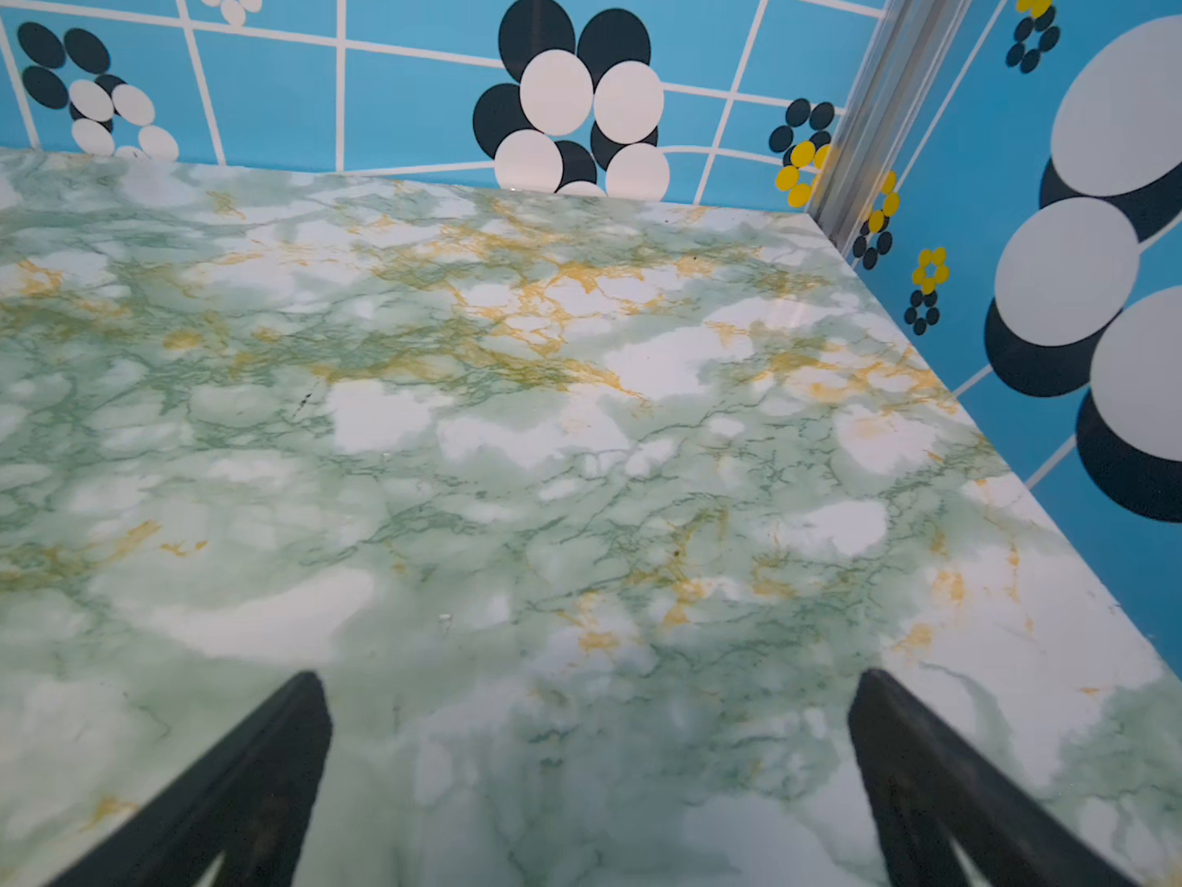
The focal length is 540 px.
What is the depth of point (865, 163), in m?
0.45
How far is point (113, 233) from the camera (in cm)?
29.9
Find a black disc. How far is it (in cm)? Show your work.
Position in the image: (537, 26)
Endpoints: (499, 51), (565, 13)
Size in pixels = √((565 - 499)² + (51 - 13)²) = 76 px
Real size ≈ 5.1 cm
Distance from the camera = focal length · real size / size in pixels = 540 · 5.1 / 76 = 36.2 cm
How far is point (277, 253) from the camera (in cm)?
30.8
